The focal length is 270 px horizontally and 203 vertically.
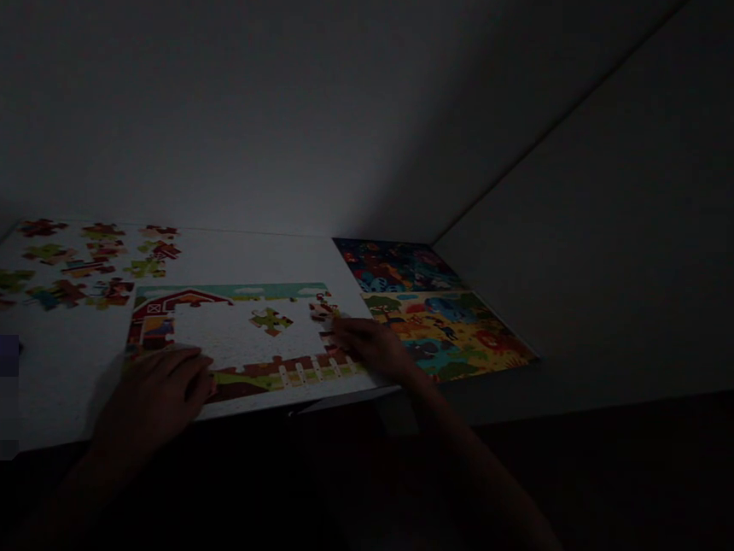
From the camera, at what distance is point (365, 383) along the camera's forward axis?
373 mm

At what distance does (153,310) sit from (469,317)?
1.945ft

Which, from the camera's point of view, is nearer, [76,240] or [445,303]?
[76,240]

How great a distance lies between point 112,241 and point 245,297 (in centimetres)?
27.7

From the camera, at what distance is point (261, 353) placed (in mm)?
341

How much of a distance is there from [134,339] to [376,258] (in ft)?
1.729

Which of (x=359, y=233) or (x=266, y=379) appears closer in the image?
(x=266, y=379)

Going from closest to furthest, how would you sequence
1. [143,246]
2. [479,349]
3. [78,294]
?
[78,294], [143,246], [479,349]

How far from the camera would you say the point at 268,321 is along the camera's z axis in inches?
15.35

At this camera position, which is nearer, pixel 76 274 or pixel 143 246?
pixel 76 274

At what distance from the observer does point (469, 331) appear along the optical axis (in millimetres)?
577

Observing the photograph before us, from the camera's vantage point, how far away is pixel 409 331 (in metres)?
0.504

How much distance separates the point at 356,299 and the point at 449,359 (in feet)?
0.688

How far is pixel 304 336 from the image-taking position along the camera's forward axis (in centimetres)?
39.5

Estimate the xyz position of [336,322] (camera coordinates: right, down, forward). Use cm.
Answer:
(-5.0, 10.3, 42.9)

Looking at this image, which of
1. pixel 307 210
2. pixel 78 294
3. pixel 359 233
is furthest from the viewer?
pixel 359 233

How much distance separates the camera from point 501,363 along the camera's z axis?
0.536 m

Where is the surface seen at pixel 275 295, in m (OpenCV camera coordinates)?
(-0.160, 0.045, 0.440)

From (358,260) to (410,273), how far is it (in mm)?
134

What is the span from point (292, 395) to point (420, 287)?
425 millimetres

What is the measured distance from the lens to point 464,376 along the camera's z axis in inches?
18.49

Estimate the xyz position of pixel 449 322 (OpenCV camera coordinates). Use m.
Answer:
(0.159, 0.126, 0.574)

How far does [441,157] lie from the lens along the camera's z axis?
62.8 centimetres
